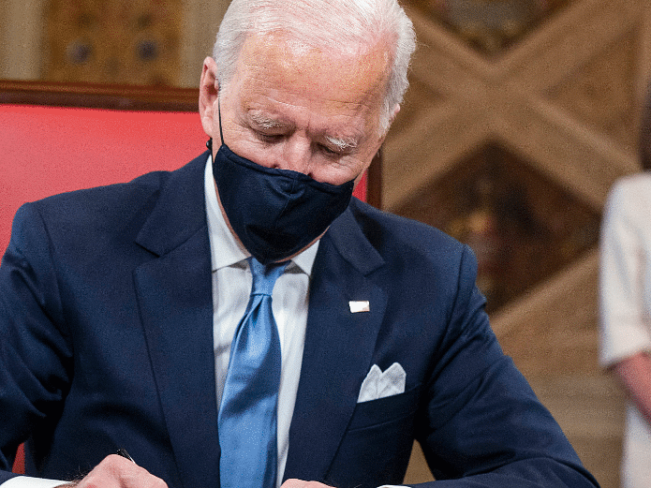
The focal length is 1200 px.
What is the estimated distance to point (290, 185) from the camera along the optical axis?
4.41 ft

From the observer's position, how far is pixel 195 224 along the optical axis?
1462 mm

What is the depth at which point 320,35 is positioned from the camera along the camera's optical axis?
1349mm

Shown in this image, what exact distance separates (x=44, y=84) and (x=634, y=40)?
3077mm

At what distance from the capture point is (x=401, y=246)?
1.58 m

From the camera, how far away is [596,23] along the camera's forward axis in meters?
4.28

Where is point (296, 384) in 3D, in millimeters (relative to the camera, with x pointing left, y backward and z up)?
(35, -1434, -169)

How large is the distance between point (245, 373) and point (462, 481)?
10.9 inches

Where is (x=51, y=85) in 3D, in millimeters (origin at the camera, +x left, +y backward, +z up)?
(376, -1630, 218)

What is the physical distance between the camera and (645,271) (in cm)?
303

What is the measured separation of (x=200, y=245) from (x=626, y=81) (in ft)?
10.3

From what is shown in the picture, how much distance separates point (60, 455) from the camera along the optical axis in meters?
1.43

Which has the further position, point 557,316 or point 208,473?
point 557,316

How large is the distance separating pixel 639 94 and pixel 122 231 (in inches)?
124

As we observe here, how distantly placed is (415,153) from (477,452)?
9.12 feet

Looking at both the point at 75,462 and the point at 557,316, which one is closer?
the point at 75,462

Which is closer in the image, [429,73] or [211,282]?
[211,282]

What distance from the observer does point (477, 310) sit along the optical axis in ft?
5.16

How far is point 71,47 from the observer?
3.94 m

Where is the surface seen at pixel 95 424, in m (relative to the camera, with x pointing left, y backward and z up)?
(0.27, -1.39, -0.21)

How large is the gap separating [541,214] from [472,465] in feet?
9.27
